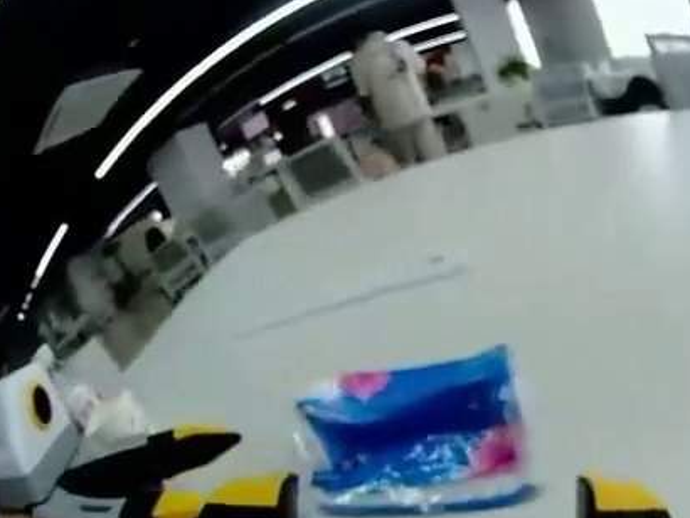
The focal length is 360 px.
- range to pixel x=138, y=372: 61.5 centimetres
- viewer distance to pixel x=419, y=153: 253.0 centimetres
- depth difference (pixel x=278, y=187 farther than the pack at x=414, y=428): 350.6 centimetres
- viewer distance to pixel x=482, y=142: 268.1 centimetres
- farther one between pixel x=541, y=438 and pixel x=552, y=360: Pixel x=552, y=360
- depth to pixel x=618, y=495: 5.9 centimetres
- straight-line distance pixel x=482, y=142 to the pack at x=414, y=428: 291.6 centimetres
